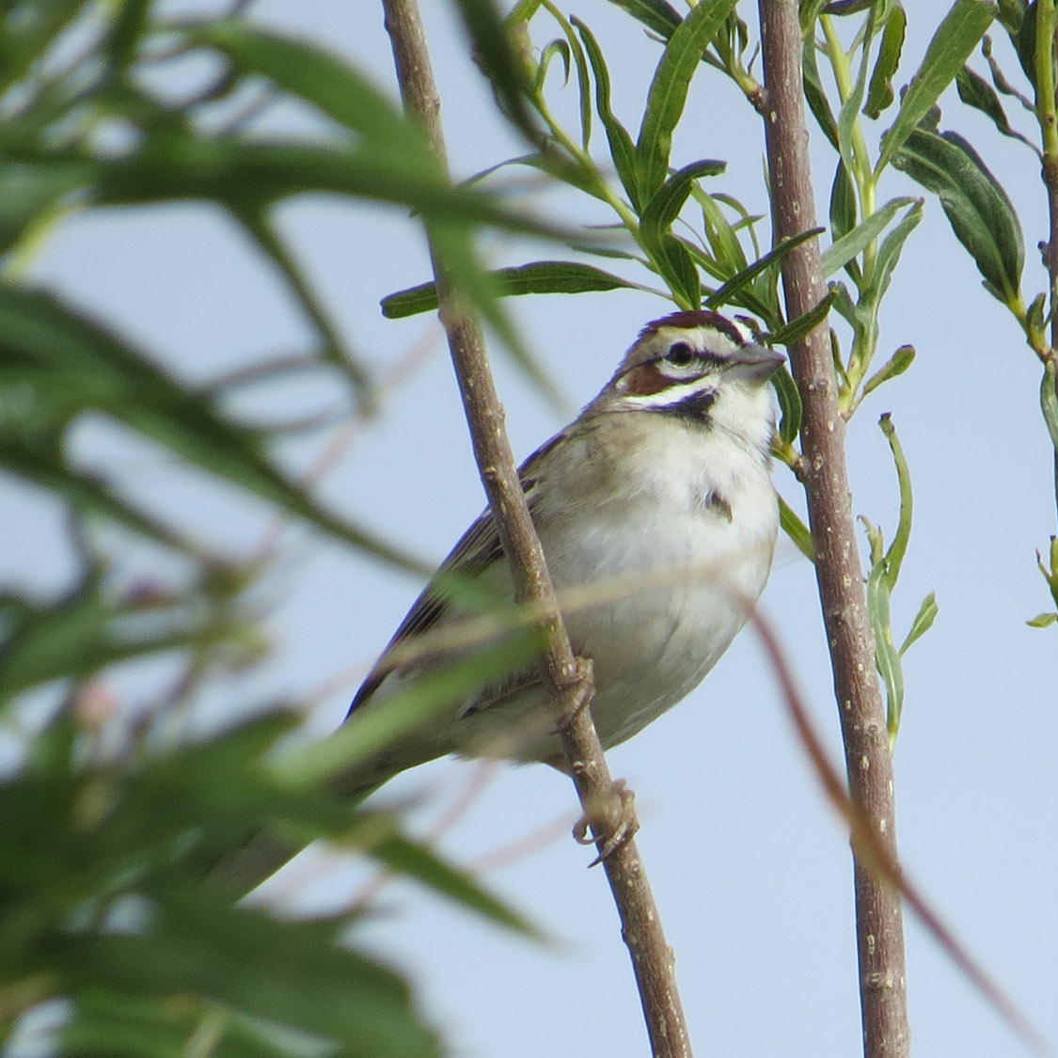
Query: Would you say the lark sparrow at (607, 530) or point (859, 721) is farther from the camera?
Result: The lark sparrow at (607, 530) lies farther out.
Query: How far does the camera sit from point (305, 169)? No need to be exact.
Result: Roughly 20 cm from the viewpoint.
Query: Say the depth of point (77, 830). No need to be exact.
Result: Approximately 20 cm.
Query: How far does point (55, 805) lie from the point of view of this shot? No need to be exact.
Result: It's roughly 20 cm from the lens.
